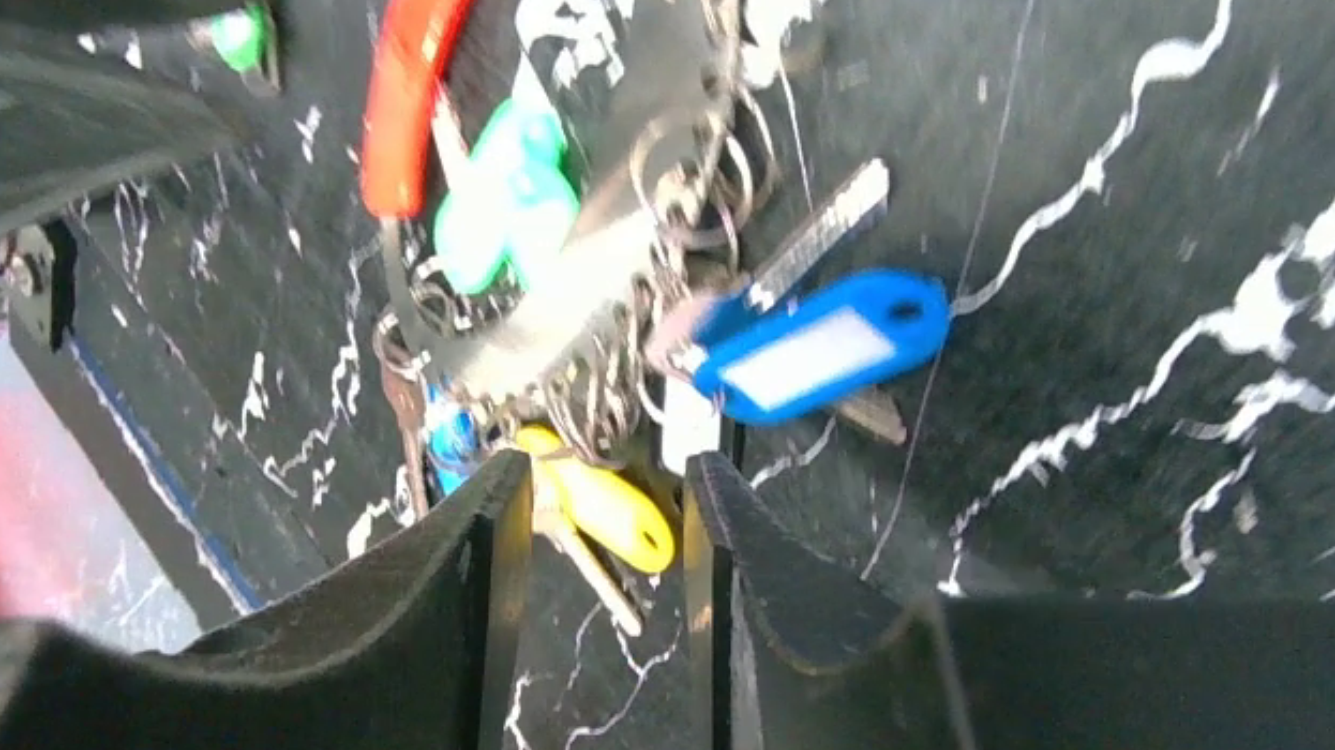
If a divider is placed between the yellow key at pixel 607,508 and the blue tag at pixel 860,333, on which side of it in the image does the yellow key at pixel 607,508 end up, left or right? Return JSON.
Answer:
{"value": "left"}
Suppose a haze effect is added that grows stronger toward the top of the picture; which of the yellow key at pixel 607,508 or the blue tag at pixel 860,333 looks hazier? Return JSON.
Answer:
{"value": "the blue tag"}
Along the image's horizontal, which way should someone push the blue tag at pixel 860,333 to move it toward the yellow key at pixel 607,508, right or left? Return JSON.
Answer:
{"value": "left"}
Reading the image line by line, starting at the top like a page of text, which of the blue tag at pixel 860,333 or the yellow key at pixel 607,508 comes later? Return JSON.
Answer:
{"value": "the yellow key"}
